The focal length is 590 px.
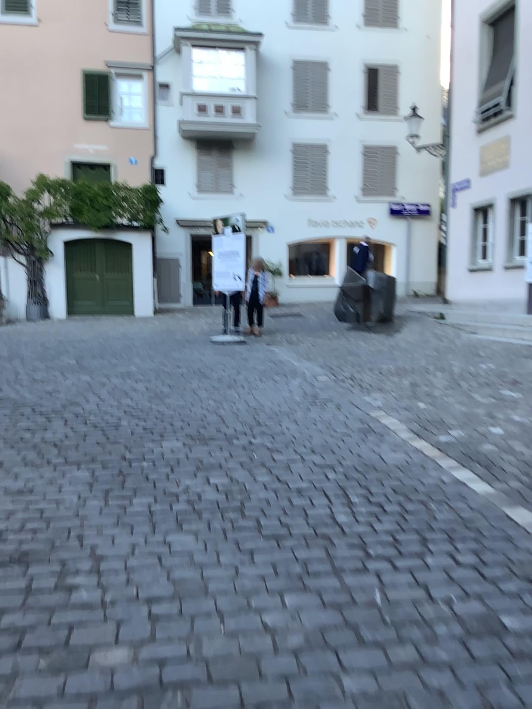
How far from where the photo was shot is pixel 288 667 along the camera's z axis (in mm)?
1958

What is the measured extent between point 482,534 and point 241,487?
137cm

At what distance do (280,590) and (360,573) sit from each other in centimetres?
39

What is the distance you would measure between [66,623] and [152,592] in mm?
348

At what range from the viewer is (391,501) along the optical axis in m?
3.37

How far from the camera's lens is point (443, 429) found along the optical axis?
481 cm

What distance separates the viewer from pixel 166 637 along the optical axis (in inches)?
82.8

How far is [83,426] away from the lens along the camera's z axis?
4.80 metres

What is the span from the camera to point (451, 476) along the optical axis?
149 inches

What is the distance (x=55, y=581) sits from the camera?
8.07 feet

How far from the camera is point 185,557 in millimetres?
2686

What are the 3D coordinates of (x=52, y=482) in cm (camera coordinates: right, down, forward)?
(-130, 83, 359)

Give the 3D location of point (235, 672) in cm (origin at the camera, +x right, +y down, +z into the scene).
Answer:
(-10, 107, 192)

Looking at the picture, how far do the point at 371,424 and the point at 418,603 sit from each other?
2.67 m

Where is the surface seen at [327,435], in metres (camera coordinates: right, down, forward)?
(0.49, 0.70, 4.66)

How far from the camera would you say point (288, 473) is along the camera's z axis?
12.4 ft

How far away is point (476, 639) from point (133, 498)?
1949 millimetres
